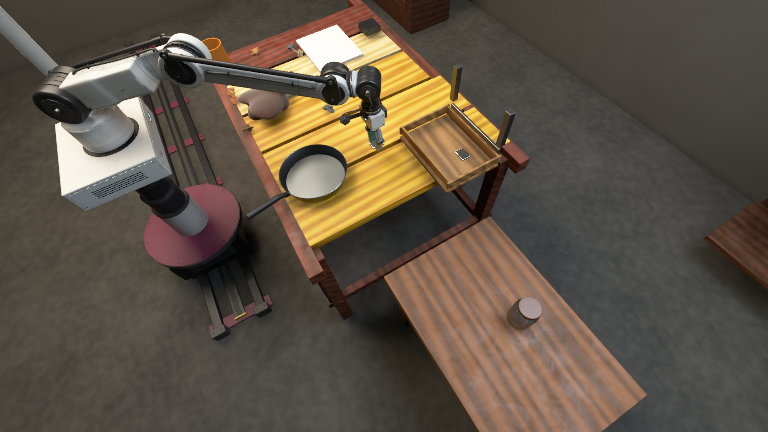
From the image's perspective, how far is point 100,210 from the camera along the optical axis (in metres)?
2.128

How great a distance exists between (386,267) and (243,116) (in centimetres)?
88.5

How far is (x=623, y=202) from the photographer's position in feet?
6.355

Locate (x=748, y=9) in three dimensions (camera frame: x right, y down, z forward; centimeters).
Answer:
(164.1, -93.0, 155.8)

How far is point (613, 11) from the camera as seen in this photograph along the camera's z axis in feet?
6.758

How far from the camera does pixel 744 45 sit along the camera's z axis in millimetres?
1625

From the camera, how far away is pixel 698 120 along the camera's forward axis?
1935mm

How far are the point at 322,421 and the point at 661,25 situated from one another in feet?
8.653

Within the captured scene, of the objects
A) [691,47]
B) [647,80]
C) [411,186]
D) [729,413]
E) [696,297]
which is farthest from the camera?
[647,80]

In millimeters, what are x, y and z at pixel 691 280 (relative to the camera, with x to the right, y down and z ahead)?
(1504, 316, 1693)

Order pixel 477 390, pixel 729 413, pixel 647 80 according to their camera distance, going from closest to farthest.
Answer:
pixel 477 390, pixel 729 413, pixel 647 80

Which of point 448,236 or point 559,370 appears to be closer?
point 559,370

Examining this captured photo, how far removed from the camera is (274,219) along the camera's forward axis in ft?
6.623

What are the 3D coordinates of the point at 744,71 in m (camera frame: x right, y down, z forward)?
(1.738, -0.697, 1.668)

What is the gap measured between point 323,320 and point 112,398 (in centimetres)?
100.0

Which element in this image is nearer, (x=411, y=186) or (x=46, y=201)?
(x=411, y=186)

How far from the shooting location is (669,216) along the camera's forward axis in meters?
1.876

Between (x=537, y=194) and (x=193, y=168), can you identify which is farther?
(x=193, y=168)

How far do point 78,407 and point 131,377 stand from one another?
236 millimetres

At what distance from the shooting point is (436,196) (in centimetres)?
203.3

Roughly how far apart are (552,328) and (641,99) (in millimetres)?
1835

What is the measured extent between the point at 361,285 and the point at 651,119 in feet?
6.849

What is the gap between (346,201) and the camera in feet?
3.888
